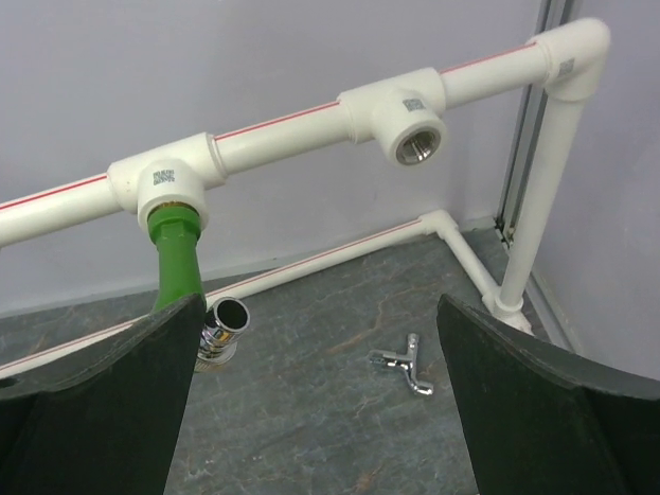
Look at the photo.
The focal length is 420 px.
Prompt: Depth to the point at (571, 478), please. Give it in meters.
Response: around 0.072 meters

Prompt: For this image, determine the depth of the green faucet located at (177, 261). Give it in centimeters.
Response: around 19.8 centimeters

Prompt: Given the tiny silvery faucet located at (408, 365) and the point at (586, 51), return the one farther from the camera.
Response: the tiny silvery faucet located at (408, 365)

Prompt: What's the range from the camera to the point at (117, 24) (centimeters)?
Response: around 42.6 centimeters

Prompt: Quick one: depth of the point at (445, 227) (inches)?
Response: around 25.9 inches

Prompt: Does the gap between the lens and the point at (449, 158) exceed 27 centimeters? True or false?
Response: true

